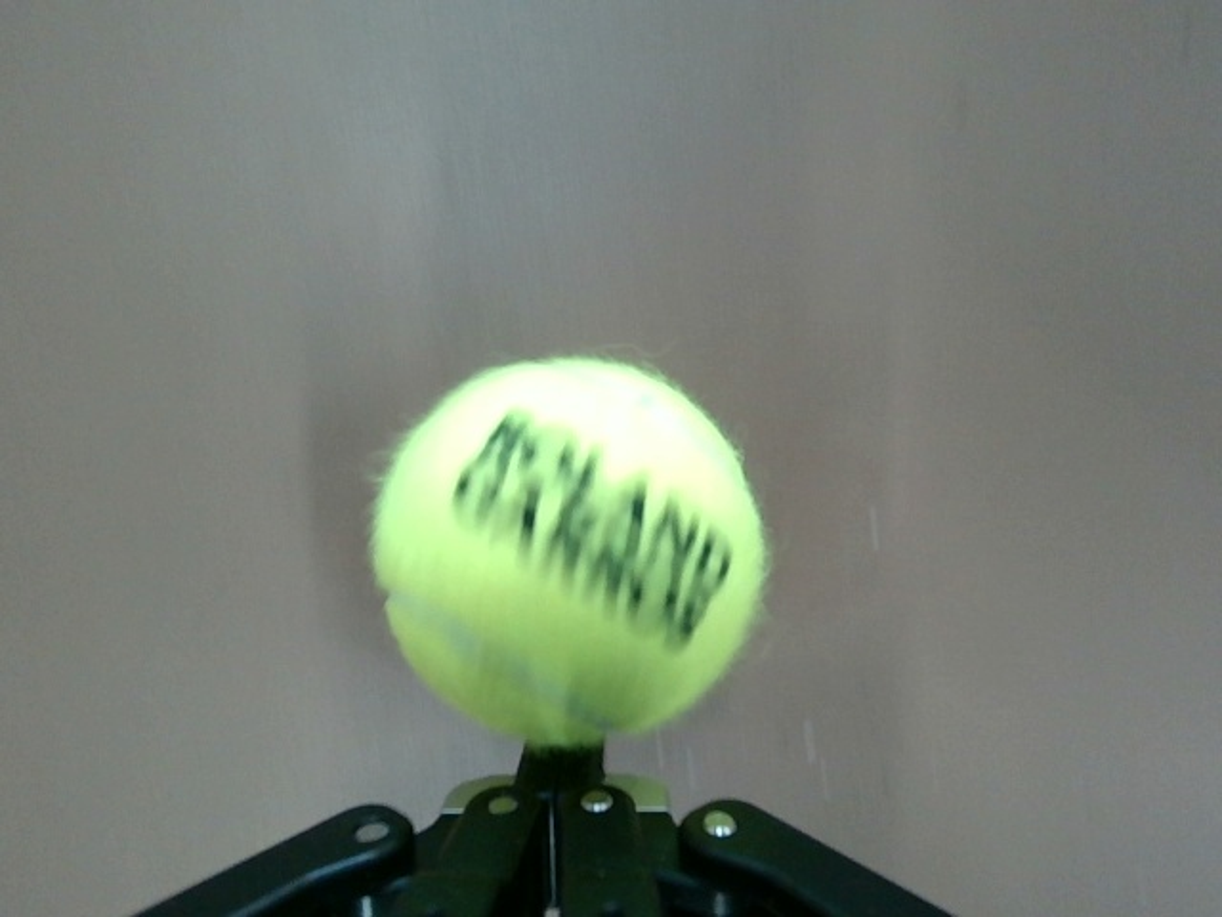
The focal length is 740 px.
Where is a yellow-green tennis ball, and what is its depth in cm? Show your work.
Location: (569, 558)
Endpoints: (515, 365), (621, 730)
Size in the image = sqrt((621 - 515)^2 + (730 - 365)^2) = 380 px
Physical size ≈ 6.6 cm
Distance from the camera = focal length * physical size / size in the image = 740 * 6.6 / 380 = 12.9 cm
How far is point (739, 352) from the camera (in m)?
0.169
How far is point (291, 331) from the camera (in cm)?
16.1
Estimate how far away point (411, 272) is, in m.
0.162
